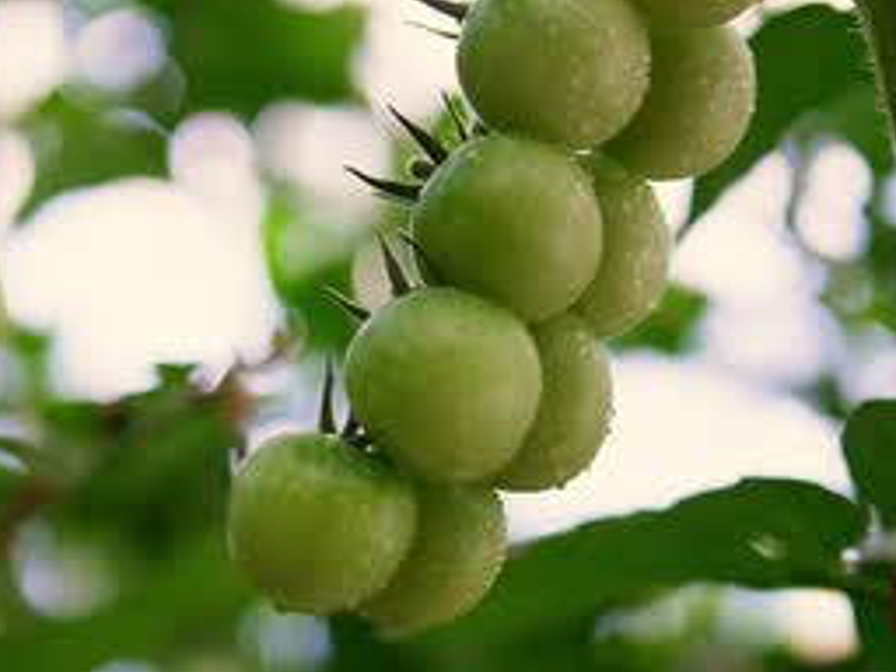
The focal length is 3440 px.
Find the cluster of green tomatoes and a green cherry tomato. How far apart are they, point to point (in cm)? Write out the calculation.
Cluster of green tomatoes: pixel (523, 246), depth ~ 49.4 cm
Green cherry tomato: pixel (316, 523), depth ~ 49.5 cm
Offset across the image ~ 5.0 cm
Depth offset = 49.5 - 49.4 = 0.1 cm
Distance = sqrt(offset across the image**2 + depth offset**2) = sqrt(5.0**2 + 0.1**2) = 5.0 cm
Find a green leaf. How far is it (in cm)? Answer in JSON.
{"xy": [666, 558], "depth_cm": 58.8}
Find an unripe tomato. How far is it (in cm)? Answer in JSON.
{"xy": [446, 383], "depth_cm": 48.7}
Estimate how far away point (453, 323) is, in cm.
49.3
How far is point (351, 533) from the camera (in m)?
0.495
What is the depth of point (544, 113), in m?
0.503
